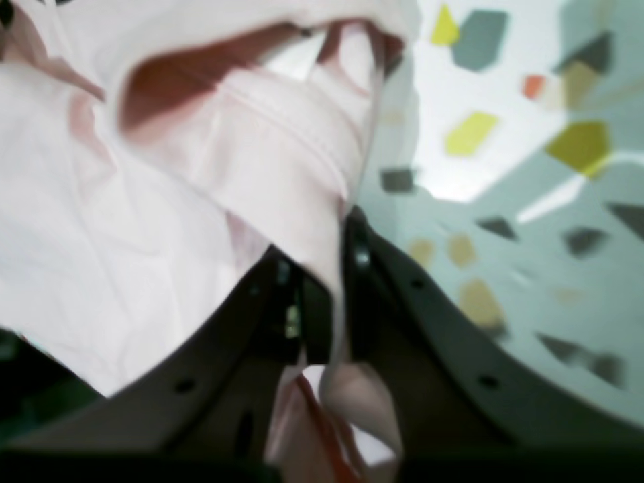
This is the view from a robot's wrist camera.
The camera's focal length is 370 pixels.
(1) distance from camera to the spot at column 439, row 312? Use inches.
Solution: 2.8 inches
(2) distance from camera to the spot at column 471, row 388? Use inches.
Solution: 2.2 inches
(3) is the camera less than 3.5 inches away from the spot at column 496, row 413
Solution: yes
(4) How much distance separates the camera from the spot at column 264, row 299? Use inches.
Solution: 3.1 inches
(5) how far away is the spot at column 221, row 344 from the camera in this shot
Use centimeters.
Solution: 6.7 centimeters
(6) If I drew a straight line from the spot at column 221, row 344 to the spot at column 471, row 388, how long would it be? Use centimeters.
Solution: 4.3 centimeters
